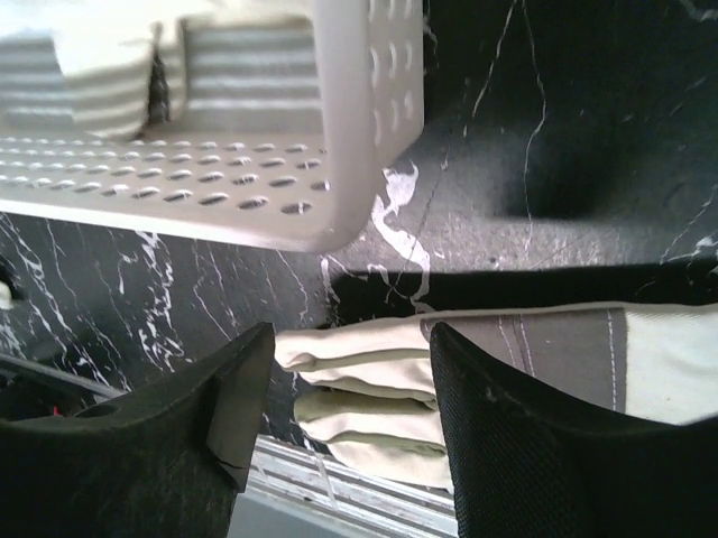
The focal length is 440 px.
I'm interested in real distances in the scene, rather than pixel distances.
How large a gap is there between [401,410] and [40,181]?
0.19 metres

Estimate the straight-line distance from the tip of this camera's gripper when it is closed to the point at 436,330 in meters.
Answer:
0.03

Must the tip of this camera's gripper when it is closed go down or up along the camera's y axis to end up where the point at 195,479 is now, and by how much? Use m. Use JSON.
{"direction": "down", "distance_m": 0.017}

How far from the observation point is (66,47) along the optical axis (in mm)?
181

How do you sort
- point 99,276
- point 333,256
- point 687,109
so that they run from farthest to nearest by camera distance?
point 99,276, point 333,256, point 687,109

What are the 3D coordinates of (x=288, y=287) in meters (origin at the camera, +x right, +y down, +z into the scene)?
(-0.039, 0.007, 0.242)

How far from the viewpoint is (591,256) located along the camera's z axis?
16.4cm

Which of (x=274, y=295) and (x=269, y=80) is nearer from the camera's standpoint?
(x=269, y=80)

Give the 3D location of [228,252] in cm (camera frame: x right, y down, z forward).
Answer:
(-7.4, -1.2, 24.8)

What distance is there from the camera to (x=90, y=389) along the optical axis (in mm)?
440

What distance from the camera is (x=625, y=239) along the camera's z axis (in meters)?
0.16

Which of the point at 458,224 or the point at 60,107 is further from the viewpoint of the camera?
the point at 60,107

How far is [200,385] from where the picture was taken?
89 millimetres

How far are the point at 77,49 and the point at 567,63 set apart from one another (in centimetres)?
18.8

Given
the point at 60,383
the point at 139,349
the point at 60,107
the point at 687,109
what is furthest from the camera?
the point at 60,383

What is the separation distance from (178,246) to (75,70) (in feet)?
0.35

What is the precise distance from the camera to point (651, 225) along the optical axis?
150mm

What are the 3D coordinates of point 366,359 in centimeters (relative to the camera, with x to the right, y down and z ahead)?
(0.3, 4.2, 21.7)

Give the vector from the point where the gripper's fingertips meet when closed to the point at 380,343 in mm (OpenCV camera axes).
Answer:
(12, 13, 54)

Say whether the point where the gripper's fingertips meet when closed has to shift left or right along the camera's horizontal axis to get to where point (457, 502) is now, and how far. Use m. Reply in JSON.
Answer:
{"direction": "right", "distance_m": 0.028}

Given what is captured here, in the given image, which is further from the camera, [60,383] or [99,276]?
[60,383]

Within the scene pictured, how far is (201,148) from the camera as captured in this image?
0.19 m

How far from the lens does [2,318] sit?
445 mm

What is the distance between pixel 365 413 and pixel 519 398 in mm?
168

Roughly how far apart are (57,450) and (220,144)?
16.0cm

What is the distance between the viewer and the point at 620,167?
145mm

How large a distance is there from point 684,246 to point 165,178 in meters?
0.18
